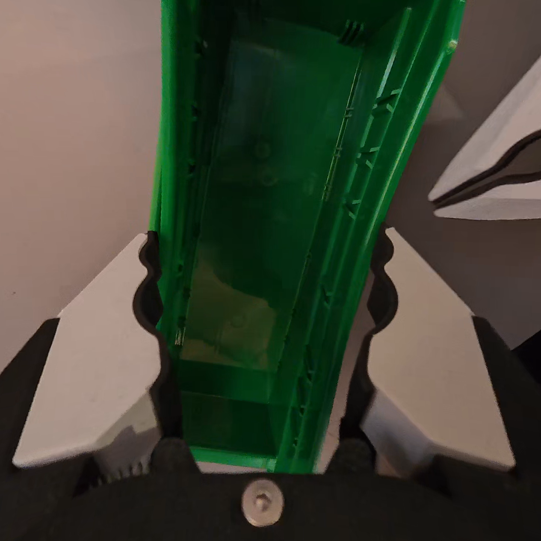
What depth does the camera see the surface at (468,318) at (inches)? Close to 3.4 inches.
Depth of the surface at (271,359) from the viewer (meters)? Roughly 0.261 meters from the viewpoint.
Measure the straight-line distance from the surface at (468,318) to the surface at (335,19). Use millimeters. About 168 millimeters.
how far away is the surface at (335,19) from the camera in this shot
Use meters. Maybe 0.175 meters.
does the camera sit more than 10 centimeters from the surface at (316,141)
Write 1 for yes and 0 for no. 1
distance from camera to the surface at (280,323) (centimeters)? It's roughly 25.1 centimeters from the lens.
